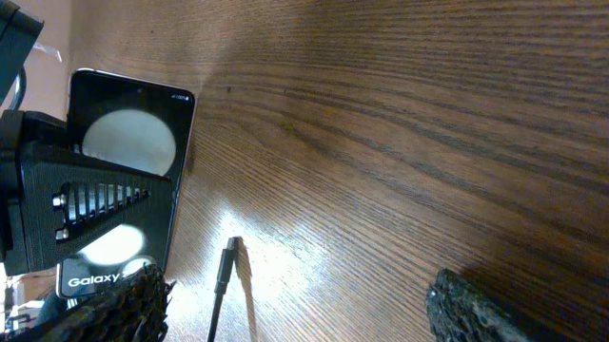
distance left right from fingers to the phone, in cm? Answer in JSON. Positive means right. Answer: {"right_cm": -11.2}
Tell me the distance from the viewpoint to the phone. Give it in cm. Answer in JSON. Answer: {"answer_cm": 19.9}
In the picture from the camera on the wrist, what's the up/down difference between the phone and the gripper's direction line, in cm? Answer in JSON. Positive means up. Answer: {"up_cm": 2.2}
